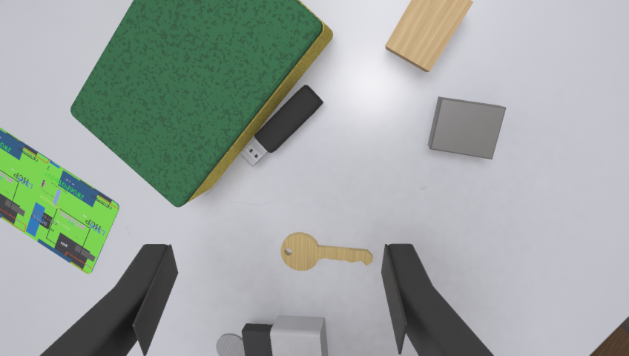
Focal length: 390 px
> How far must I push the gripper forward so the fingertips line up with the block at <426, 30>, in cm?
Approximately 5.5 cm.
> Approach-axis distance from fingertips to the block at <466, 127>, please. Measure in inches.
Looks like 1.9 in.
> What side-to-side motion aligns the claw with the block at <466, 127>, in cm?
Probably 7.6 cm right.
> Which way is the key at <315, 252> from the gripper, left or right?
I'd say right.
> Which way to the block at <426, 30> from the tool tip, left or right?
The block at <426, 30>? right.
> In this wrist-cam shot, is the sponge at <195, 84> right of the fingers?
no
